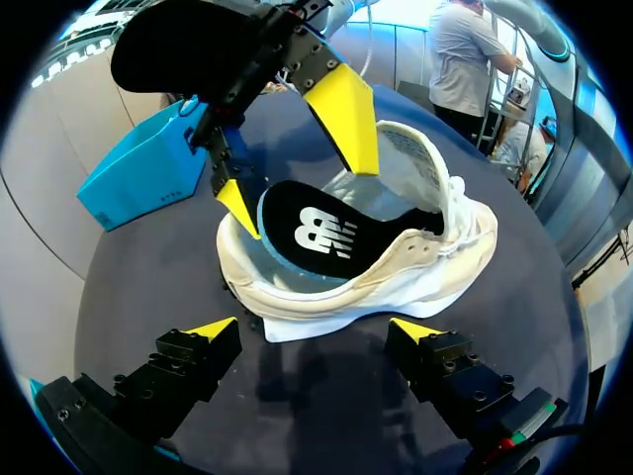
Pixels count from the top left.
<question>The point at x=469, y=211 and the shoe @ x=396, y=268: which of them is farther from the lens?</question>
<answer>The point at x=469, y=211 is further away.</answer>
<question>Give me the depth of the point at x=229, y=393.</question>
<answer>6.0in or so.</answer>
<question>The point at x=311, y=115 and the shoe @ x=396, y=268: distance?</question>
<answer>About 20.8in, straight-line.</answer>
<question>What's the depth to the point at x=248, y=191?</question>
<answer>Roughly 4.3in.</answer>
